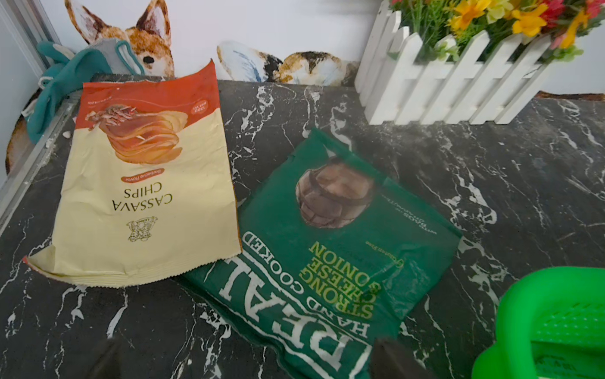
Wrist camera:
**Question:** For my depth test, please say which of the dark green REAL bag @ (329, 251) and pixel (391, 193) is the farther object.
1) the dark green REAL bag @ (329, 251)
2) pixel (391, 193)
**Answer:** 2) pixel (391, 193)

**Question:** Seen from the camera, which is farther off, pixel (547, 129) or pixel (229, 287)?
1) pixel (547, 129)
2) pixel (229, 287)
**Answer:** 1) pixel (547, 129)

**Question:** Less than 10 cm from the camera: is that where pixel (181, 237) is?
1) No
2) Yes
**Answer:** 1) No

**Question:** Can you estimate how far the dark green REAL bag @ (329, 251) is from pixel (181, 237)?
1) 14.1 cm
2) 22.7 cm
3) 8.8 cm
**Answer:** 1) 14.1 cm

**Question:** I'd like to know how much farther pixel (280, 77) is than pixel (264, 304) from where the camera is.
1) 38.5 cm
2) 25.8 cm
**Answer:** 2) 25.8 cm

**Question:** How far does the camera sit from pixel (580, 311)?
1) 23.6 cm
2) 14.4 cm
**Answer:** 1) 23.6 cm

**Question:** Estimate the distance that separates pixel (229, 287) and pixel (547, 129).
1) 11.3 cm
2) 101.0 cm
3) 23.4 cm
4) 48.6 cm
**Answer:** 4) 48.6 cm

